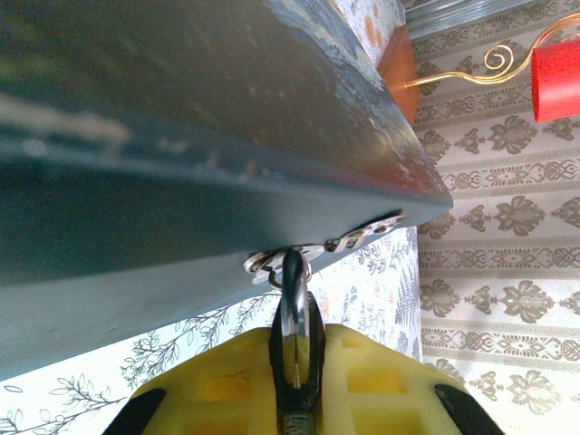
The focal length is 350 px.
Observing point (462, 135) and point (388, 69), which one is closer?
point (388, 69)

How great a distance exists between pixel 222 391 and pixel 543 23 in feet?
2.57

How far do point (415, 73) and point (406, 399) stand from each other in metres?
0.65

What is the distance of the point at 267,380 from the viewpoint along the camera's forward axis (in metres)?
0.07

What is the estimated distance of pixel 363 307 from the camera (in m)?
0.38

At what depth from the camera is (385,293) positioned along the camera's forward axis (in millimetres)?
444

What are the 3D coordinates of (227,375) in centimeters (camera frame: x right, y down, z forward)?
(-1.3, 3.2, 7.1)

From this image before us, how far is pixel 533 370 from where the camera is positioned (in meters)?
0.56

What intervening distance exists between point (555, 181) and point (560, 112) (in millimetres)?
229

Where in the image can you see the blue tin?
(182, 136)

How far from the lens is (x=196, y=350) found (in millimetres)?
176

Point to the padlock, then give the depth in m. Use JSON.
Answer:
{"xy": [294, 304], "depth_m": 0.073}

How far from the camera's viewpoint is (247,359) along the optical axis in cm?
7.4

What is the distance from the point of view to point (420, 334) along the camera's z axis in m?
0.59

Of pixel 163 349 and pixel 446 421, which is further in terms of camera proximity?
pixel 163 349

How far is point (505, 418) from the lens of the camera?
1.856 ft

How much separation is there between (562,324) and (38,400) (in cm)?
66.7

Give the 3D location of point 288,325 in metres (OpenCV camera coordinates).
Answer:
(-0.001, 0.022, 0.073)
